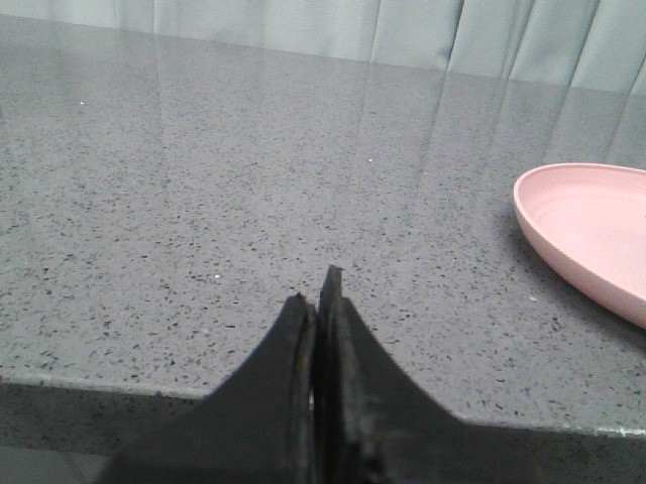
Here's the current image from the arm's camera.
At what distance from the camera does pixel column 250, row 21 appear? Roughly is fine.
28 in
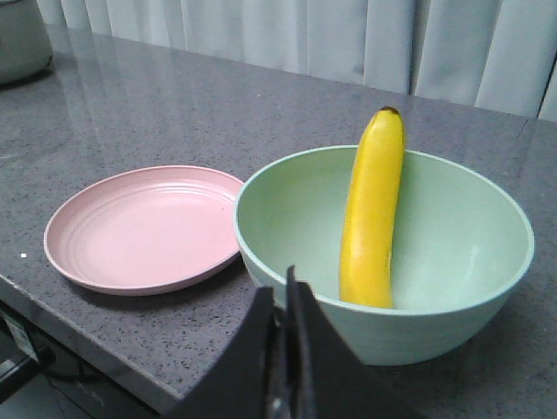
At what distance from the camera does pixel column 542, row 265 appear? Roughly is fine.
16 in
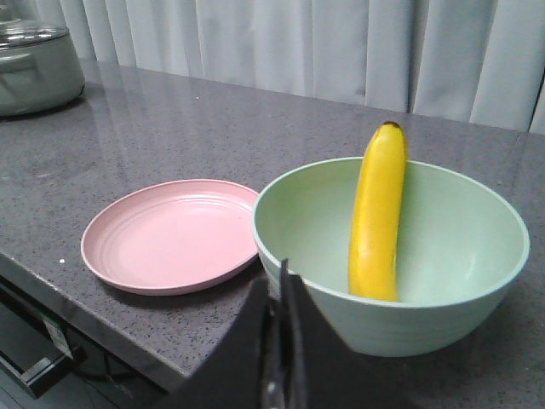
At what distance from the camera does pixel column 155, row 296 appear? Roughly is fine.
15 in
